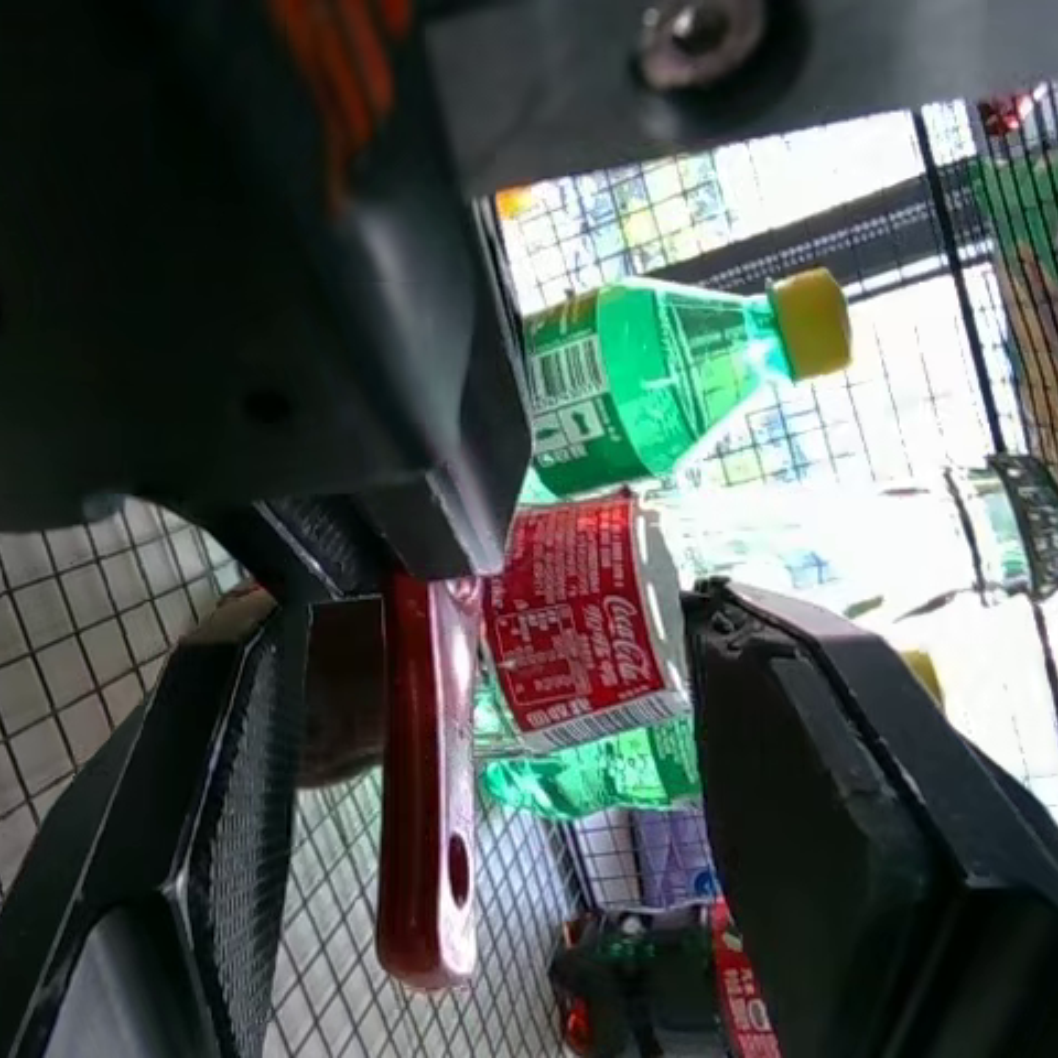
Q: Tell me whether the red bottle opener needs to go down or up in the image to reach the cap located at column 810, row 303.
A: up
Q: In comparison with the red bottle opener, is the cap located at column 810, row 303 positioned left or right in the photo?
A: right
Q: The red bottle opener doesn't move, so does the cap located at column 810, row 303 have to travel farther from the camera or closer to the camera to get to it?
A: closer
